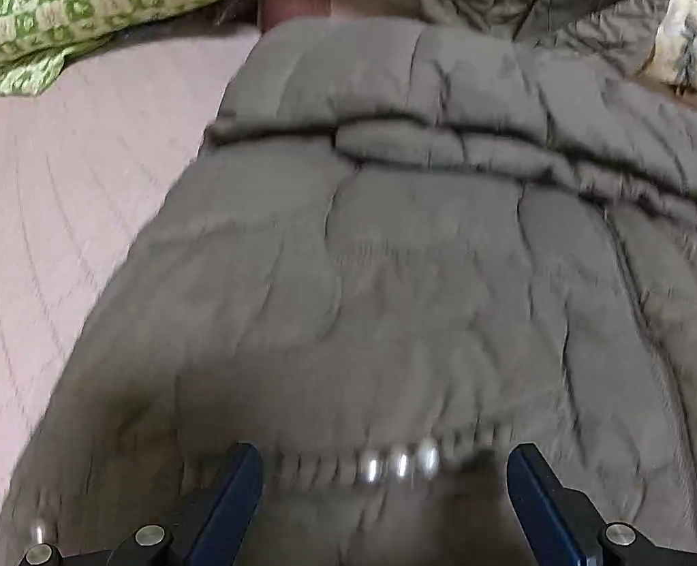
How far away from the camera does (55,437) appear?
0.126m

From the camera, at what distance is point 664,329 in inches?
6.49

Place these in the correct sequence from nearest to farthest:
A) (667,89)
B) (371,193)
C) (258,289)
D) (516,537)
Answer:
(516,537), (258,289), (371,193), (667,89)

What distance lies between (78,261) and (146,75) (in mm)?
293

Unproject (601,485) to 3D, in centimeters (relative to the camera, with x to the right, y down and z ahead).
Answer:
(9.0, 7.0, 11.7)

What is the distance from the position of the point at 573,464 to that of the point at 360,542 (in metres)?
0.080

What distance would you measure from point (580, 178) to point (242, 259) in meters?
0.201

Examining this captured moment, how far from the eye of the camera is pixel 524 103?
22.0 centimetres

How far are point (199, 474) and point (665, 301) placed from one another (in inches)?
9.23

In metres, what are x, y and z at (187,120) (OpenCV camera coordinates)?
(-0.144, -0.147, 0.335)

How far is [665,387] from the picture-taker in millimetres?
142

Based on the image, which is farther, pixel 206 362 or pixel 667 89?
pixel 667 89

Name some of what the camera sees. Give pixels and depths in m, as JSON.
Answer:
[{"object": "large grey-olive quilted jacket", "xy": [458, 266], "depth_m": 0.181}]

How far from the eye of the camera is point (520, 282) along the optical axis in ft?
0.580

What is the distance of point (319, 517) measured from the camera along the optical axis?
0.118 metres

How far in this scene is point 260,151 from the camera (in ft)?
0.772

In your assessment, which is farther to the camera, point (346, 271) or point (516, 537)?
point (346, 271)

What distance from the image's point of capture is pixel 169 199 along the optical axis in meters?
0.215
